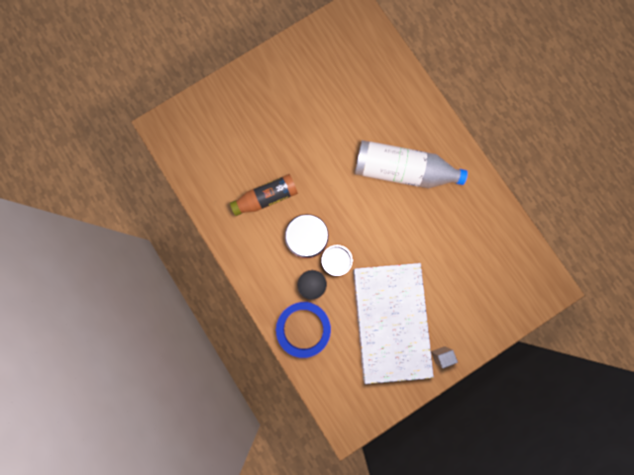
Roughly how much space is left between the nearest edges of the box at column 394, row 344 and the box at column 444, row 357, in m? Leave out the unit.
0.008

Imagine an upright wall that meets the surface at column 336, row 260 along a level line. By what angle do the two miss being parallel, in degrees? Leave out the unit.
90

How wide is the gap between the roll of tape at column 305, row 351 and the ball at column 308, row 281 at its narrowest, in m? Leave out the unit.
0.007

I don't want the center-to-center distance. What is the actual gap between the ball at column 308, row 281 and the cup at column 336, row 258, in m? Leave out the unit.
0.010

